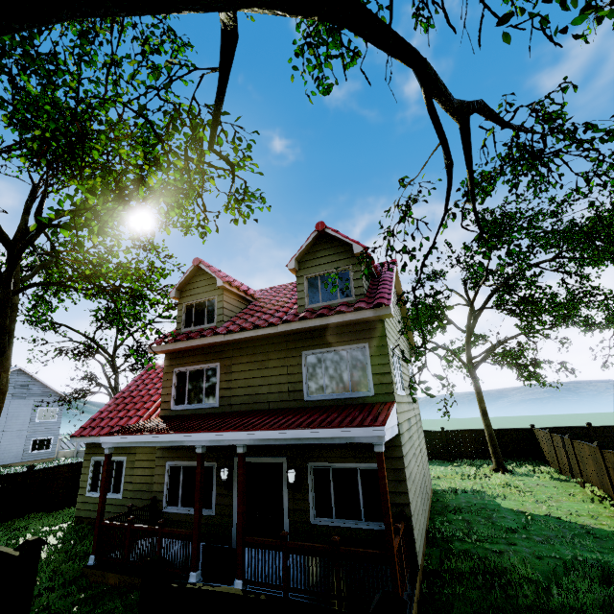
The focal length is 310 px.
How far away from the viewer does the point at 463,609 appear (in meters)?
5.80

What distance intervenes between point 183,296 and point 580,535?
1440cm

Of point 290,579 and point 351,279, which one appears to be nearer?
point 290,579

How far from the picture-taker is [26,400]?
3177 cm

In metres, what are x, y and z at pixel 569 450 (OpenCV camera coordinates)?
(11.68, 6.38, 13.66)

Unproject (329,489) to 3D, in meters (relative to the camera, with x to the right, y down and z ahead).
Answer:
(0.58, 4.71, 7.91)

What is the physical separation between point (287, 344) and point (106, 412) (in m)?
9.67

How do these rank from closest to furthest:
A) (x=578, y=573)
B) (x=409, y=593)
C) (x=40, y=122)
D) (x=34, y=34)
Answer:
(x=34, y=34)
(x=409, y=593)
(x=578, y=573)
(x=40, y=122)

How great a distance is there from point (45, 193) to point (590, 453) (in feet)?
66.7

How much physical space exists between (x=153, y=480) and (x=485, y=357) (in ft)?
58.6

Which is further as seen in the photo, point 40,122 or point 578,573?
point 40,122

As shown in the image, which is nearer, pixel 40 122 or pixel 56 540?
pixel 40 122

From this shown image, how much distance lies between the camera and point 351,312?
8.89 metres

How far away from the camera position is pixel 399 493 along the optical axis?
23.7 feet

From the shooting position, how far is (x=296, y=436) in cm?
650

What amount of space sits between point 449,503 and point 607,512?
480 centimetres

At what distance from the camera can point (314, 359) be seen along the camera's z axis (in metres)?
9.03

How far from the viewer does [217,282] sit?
10.9 m

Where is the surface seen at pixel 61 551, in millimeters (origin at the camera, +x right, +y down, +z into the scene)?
(-7354, 7326, 9211)

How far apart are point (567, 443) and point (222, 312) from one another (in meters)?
16.1

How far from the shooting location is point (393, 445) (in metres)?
7.56

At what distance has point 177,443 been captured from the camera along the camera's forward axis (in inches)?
303

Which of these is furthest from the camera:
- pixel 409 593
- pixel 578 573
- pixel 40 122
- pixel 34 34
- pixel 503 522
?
pixel 503 522
